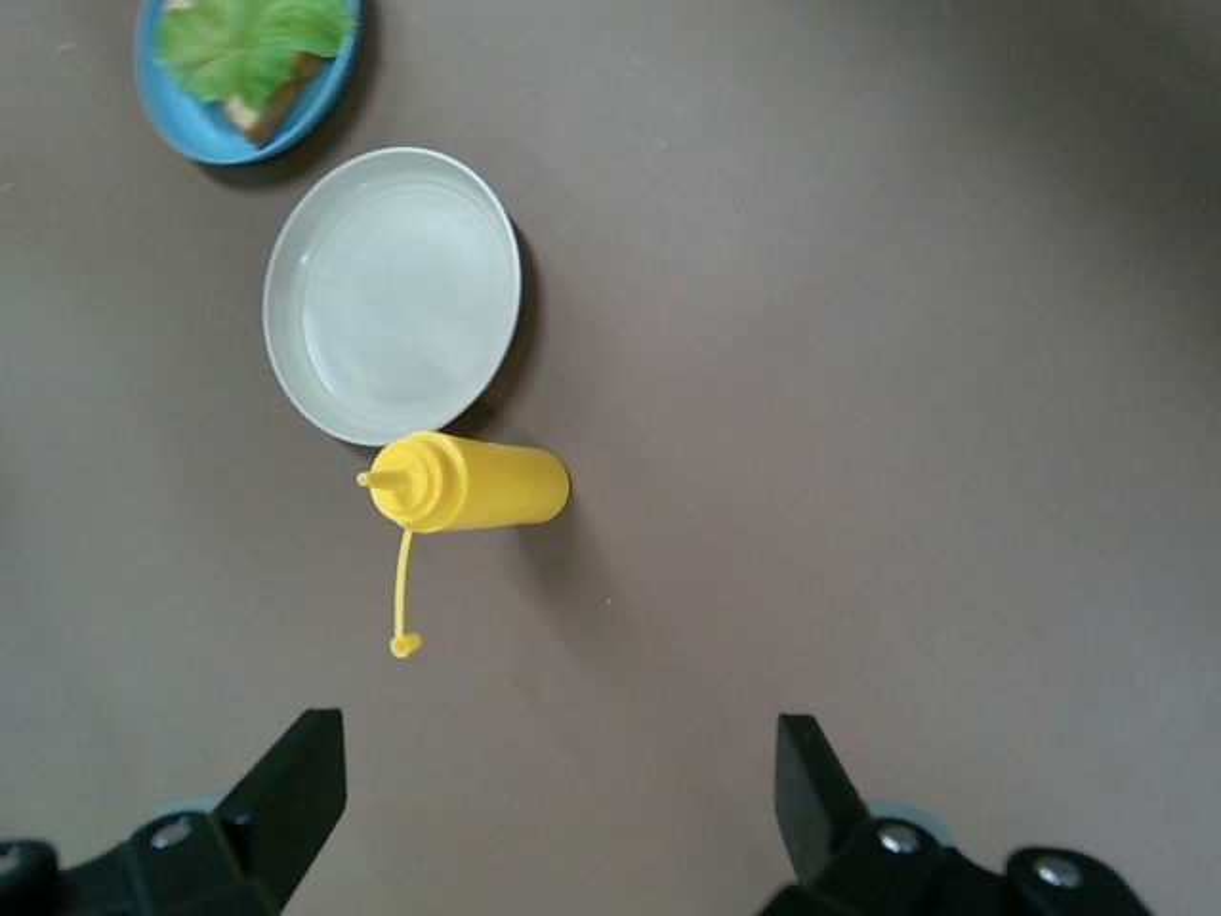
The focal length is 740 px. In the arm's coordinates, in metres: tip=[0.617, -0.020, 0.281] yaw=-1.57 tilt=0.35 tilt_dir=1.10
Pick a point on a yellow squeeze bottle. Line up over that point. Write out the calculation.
Yellow squeeze bottle: at (434, 481)
Where the gripper would land: (740, 580)
Offset right in the picture ≈ -0.114 m
Offset up in the picture ≈ 0.057 m
Picture right, in the arm's axes = (cos(yaw), sin(yaw)) = (cos(-1.57), sin(-1.57)) = (0.001, -1.000)
Picture up, in the arm's axes = (-sin(yaw), cos(yaw)) = (1.000, 0.001)
Move = offset right × picture right + offset up × picture up = -0.114 × (0.001, -1.000) + 0.057 × (1.000, 0.001) = (0.057, 0.114) m
Goal = tip + move = (0.617, -0.020) + (0.057, 0.114) = (0.674, 0.094) m
Length of the move = √(0.057² + 0.114²) = 0.127 m
Lined up before moving (within 0.02 m)? 0.127 ≥ 0.02, so no
